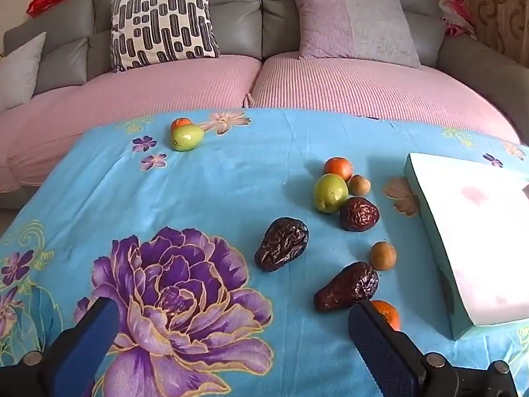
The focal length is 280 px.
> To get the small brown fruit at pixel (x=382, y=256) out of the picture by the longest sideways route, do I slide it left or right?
Left
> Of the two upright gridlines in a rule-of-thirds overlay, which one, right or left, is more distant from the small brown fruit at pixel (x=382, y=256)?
Left
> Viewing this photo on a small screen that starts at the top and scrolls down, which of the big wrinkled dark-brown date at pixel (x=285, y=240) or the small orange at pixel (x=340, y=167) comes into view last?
The big wrinkled dark-brown date
